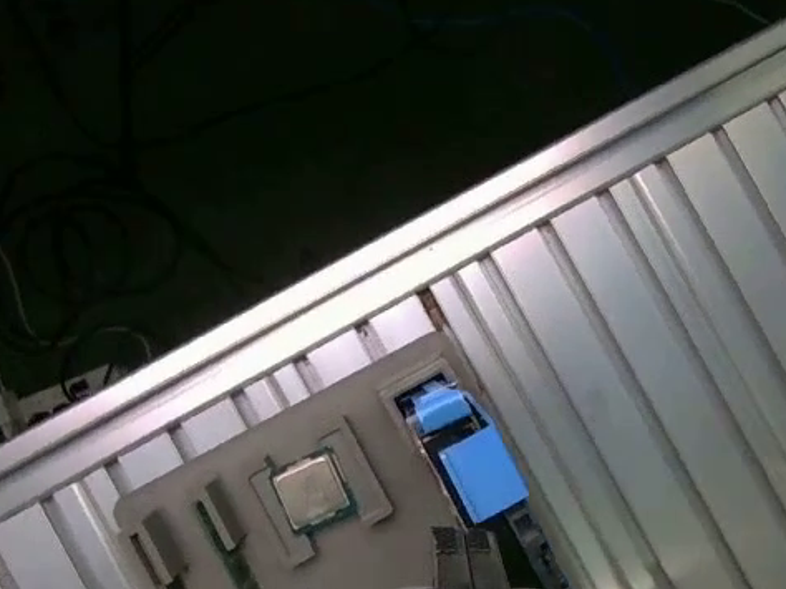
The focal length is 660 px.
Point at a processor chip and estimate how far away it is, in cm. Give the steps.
Position in the image: (310, 486)
Edges: (299, 461), (325, 524)
Span in pixels = √((325 − 299)² + (524 − 461)²) = 68 px
True span ≈ 3.6 cm
Depth = focal length × true span / span in pixels = 660 × 3.6 / 68 = 34.9 cm
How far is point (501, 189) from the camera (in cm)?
37.7
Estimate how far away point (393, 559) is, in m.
0.36
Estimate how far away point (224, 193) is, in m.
1.19
